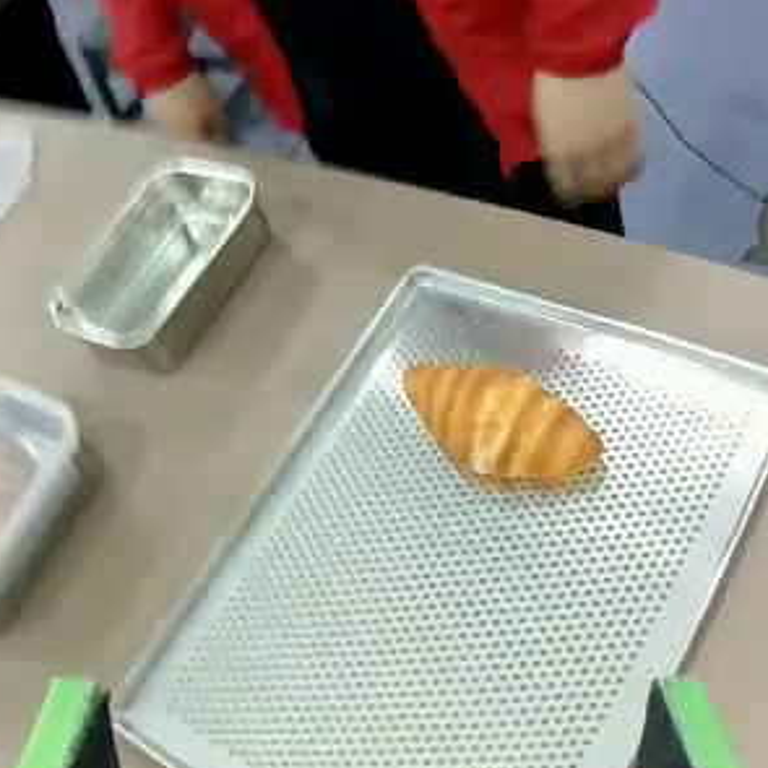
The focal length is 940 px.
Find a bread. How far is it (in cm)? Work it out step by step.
Pixel: (498, 423)
Edges: (416, 417), (598, 433)
Size in pixels = sqrt((598 - 416)**2 + (433 - 417)**2) = 183 px
Real size ~ 12.2 cm
Distance from the camera = focal length * real size / size in pixels = 940 * 12.2 / 183 = 62.7 cm
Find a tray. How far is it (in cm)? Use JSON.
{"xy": [428, 672], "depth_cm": 55.9}
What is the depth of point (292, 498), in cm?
65.3
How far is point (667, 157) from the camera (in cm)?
189.6
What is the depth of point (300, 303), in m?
0.750
